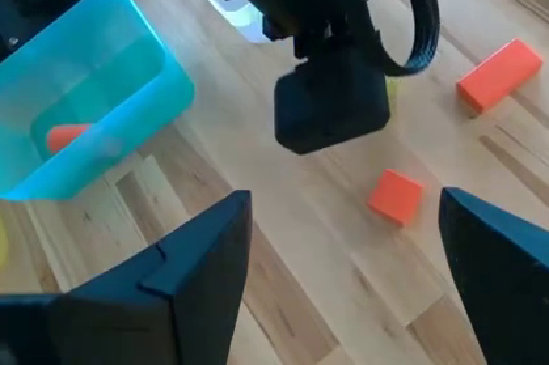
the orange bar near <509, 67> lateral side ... Right.
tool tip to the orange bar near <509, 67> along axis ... 0.23 m.
